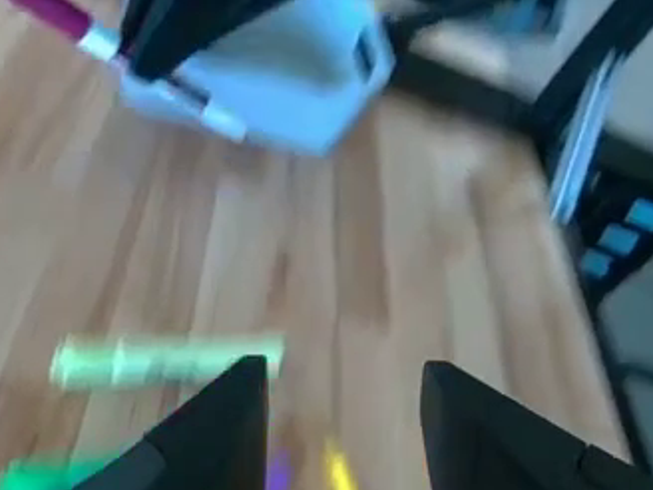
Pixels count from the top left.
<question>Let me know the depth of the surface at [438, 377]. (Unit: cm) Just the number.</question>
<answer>10.0</answer>
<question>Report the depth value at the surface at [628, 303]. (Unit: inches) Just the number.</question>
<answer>88.9</answer>
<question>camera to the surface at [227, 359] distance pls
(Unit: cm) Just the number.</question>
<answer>35.0</answer>
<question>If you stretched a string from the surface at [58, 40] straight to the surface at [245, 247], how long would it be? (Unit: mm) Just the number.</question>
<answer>224</answer>
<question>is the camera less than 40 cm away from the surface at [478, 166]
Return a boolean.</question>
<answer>False</answer>
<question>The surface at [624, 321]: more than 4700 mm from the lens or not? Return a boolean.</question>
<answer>False</answer>
